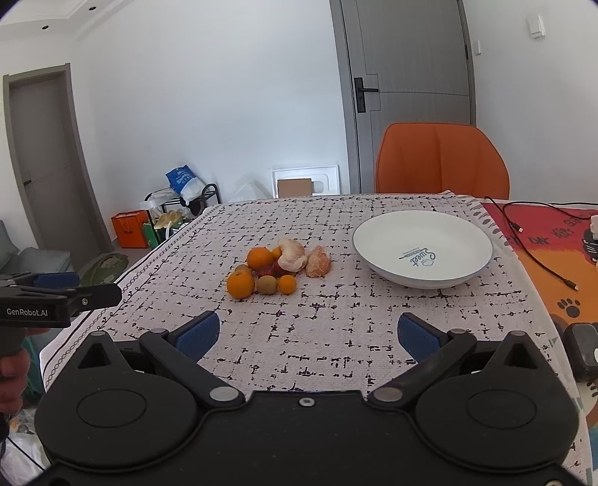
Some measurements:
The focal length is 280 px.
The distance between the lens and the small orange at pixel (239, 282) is 35.6 cm.
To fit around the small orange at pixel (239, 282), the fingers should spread 3.8 cm.
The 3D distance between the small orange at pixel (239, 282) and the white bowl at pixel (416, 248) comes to 26.7 cm.
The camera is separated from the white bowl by 41.2 cm.
